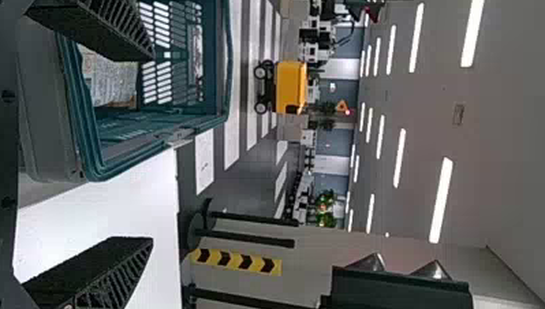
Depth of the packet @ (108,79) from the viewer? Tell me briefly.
Looks like 0.36 m.
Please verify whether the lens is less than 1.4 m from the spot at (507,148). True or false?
false
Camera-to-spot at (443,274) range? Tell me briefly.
That's 1.76 m.
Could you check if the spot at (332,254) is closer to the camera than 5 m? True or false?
true
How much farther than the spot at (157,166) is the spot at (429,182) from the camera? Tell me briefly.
Something like 3.92 m.
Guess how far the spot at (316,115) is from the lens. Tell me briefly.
13.12 m or so.
